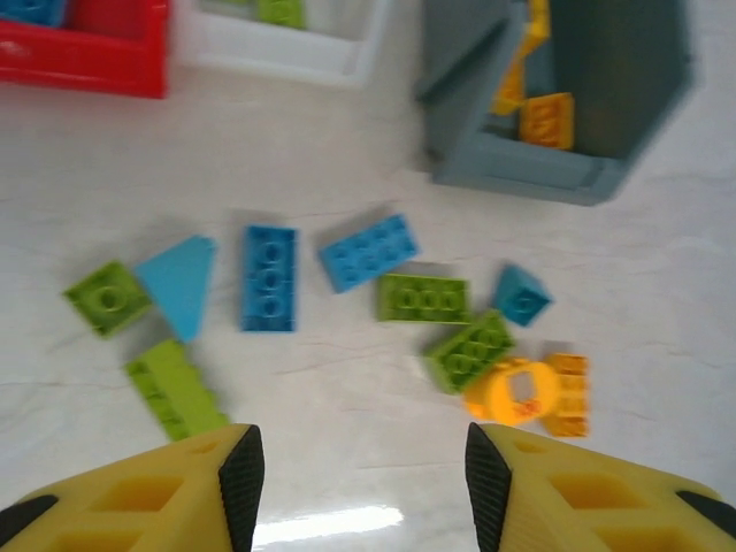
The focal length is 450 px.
<question>Which is farther away in this picture, the long green brick at pixel 175,389 or the blue brick at pixel 269,277? Return JSON.</question>
<answer>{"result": "blue brick"}</answer>
<question>Compute the norm of the vector from the blue brick at pixel 269,277 to the light blue wedge at pixel 177,282. Measure in millimeters. Return JSON.</question>
<answer>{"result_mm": 53}</answer>
<question>What's the depth of the light blue wedge at pixel 177,282 in this frame in millimeters? Return JSON.</question>
<answer>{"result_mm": 239}</answer>
<question>Depth estimate for the orange brick at pixel 566,396, please. Measure in millimeters. Return JSON.</question>
<answer>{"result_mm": 343}</answer>
